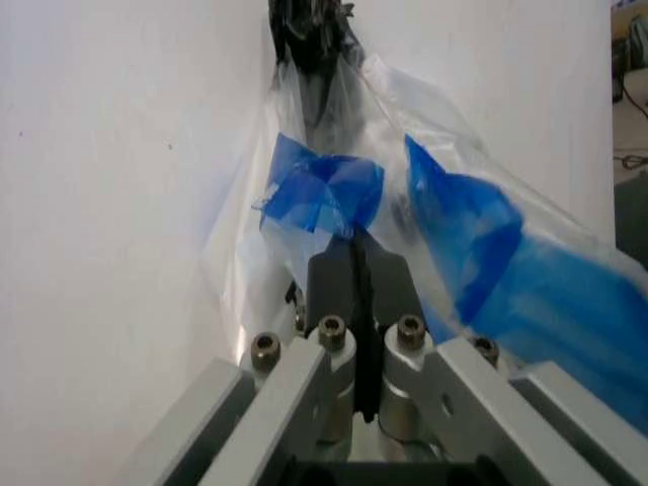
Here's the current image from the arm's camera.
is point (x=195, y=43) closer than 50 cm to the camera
Yep
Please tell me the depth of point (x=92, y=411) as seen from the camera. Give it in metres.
0.249 m
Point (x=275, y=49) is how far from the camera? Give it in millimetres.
274 mm
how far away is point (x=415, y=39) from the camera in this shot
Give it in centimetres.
34.3 cm
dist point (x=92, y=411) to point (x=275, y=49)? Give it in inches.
10.2 in
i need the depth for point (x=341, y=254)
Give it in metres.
0.119 m
